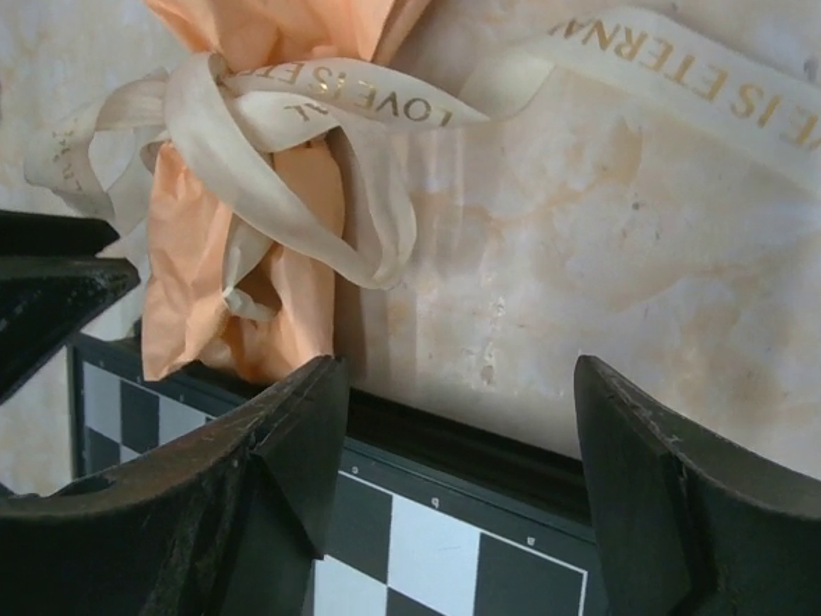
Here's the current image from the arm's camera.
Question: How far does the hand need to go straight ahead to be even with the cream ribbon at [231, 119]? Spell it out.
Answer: Nine centimetres

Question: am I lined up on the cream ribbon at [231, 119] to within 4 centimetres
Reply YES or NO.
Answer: NO

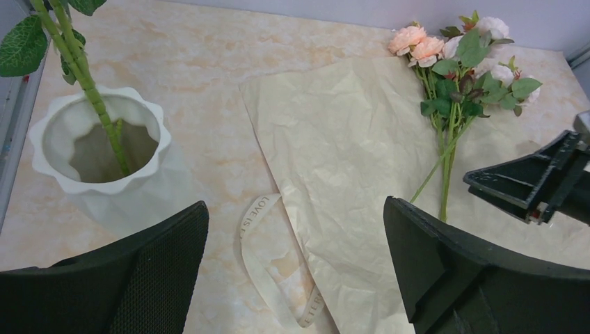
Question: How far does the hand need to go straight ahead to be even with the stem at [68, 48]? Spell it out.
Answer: Six centimetres

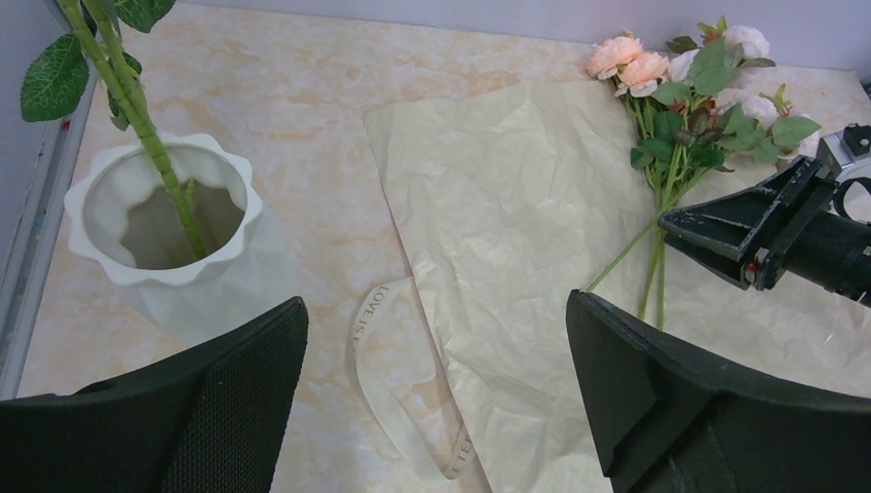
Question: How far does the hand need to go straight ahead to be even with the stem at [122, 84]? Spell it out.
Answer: Seven centimetres

